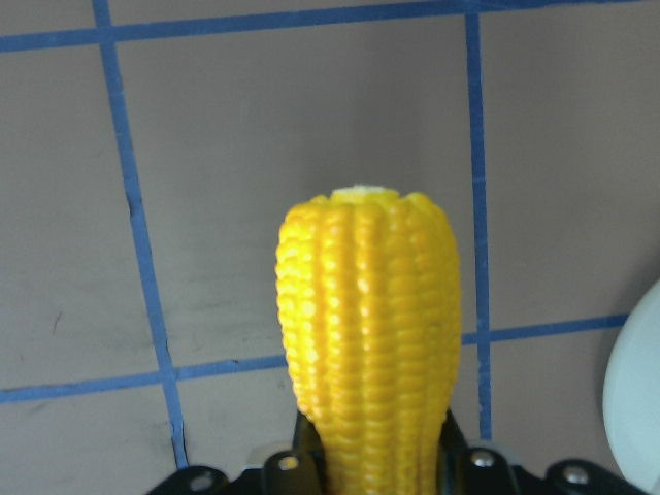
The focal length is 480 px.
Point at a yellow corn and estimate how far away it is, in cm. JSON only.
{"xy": [367, 267], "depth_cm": 11.5}
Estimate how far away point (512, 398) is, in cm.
37.9
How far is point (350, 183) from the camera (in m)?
0.336
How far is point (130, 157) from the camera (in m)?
0.321
